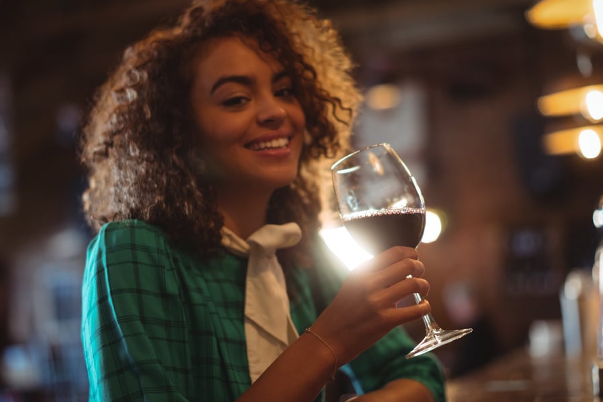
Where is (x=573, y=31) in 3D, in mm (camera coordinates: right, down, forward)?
(1275, -795, 3335)

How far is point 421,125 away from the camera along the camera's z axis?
886cm

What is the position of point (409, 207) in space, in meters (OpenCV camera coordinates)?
(0.17, 0.01, 1.10)

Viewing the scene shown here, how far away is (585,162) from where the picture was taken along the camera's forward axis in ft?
26.7

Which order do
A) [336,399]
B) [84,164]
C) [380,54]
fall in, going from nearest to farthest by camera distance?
[84,164], [336,399], [380,54]

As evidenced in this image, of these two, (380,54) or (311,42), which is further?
(380,54)

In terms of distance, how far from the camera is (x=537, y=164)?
821cm

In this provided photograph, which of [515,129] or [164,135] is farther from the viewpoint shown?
[515,129]

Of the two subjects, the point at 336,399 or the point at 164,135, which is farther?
the point at 336,399

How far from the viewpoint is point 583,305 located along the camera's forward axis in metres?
2.69

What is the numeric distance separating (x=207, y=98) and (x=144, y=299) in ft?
1.46

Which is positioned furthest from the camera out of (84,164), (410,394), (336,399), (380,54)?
(380,54)

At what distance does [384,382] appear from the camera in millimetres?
1476

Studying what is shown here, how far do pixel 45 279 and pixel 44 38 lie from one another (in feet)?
10.9

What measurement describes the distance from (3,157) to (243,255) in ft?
28.5

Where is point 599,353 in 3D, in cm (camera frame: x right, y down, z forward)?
(65, 33, 155)

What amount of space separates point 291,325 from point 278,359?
31 centimetres

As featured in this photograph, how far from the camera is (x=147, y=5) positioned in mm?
7724

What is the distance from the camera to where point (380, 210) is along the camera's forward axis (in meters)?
1.09

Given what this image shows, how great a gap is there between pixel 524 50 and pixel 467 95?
94 centimetres

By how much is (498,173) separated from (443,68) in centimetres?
145

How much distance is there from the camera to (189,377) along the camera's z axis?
1.18 meters

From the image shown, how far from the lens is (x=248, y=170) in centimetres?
133
